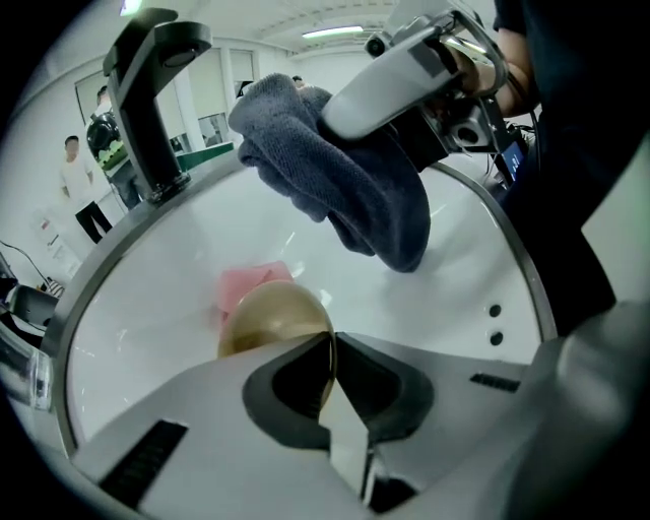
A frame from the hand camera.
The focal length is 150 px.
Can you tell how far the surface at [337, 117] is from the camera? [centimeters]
around 5.5 cm
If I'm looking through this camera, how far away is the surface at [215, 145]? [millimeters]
around 1873 mm
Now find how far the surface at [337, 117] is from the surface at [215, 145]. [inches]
around 125.1 in
